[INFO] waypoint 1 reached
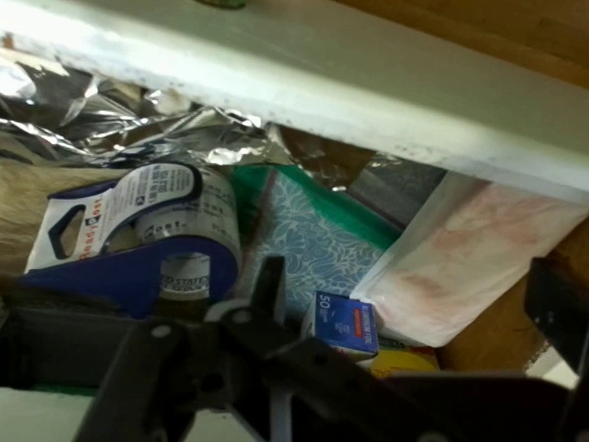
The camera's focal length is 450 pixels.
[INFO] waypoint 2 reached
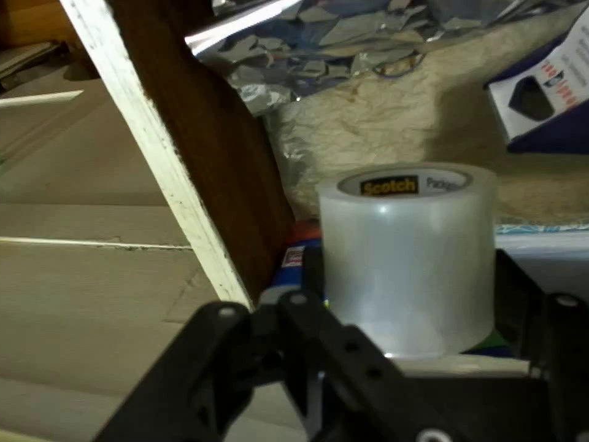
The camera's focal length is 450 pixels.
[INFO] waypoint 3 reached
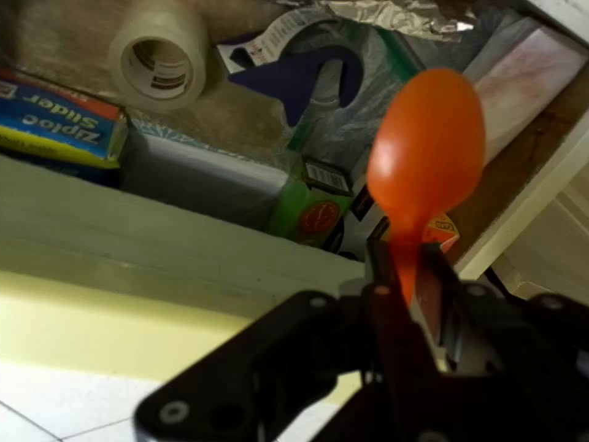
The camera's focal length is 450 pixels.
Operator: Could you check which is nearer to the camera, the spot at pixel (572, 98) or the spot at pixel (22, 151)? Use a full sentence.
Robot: In this photo, of the spot at pixel (572, 98) and the spot at pixel (22, 151), the one closer to the camera is the spot at pixel (22, 151).
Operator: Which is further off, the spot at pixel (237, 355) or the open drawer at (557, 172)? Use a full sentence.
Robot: Comparing how far the spot at pixel (237, 355) and the open drawer at (557, 172) are from the camera, the farther is the open drawer at (557, 172).
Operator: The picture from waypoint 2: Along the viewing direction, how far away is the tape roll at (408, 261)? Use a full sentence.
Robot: The distance from the camera to the tape roll at (408, 261) is 13.1 centimeters.
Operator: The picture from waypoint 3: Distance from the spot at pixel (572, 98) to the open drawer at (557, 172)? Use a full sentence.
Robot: Between the open drawer at (557, 172) and the spot at pixel (572, 98), the distance is 5.9 centimeters.
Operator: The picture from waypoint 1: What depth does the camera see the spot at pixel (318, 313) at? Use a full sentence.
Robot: The spot at pixel (318, 313) has a depth from the camera of 29.6 centimeters.
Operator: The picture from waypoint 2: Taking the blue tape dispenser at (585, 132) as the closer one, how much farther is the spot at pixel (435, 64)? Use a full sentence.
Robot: Along the optical axis, the spot at pixel (435, 64) is offset behind the blue tape dispenser at (585, 132) by 5.7 centimeters.
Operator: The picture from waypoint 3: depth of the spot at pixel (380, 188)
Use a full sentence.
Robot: Along the camera's viewing axis, the spot at pixel (380, 188) is 15.8 centimeters out.
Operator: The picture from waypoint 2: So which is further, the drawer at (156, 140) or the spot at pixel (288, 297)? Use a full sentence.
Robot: Of the pair the drawer at (156, 140) and the spot at pixel (288, 297), the one farther out is the drawer at (156, 140).
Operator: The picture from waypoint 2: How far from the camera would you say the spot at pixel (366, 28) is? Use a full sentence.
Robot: The spot at pixel (366, 28) lies at roughly 19.8 centimeters from the camera.
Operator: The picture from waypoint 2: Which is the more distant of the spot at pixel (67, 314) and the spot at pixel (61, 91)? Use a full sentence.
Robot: In terms of distance to the camera, between the spot at pixel (67, 314) and the spot at pixel (61, 91) the larger belongs to the spot at pixel (61, 91).
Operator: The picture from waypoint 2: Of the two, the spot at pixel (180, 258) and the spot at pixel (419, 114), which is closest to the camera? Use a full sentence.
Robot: Looking at the spot at pixel (180, 258) and the spot at pixel (419, 114), the camera sits closer to the spot at pixel (419, 114).
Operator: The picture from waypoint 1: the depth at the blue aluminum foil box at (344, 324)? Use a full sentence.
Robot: In camera coordinates, the blue aluminum foil box at (344, 324) has a depth of 29.4 centimeters.
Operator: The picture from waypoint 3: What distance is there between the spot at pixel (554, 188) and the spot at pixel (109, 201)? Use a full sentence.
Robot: A string stretched from the spot at pixel (554, 188) to the spot at pixel (109, 201) would measure 32.8 centimeters.
